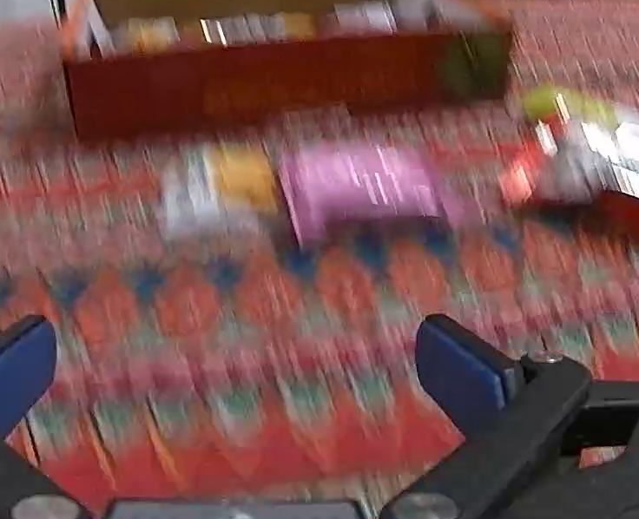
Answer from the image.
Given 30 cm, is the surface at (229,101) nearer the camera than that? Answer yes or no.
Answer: no
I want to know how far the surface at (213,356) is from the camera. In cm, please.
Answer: It's roughly 25.8 cm from the lens.
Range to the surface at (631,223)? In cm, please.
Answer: It's 32.4 cm away.
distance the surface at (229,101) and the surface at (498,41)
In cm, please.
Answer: approx 20.2 cm
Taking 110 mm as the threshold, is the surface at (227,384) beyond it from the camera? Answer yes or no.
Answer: yes
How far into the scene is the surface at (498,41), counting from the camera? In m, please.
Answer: Maybe 0.445 m.
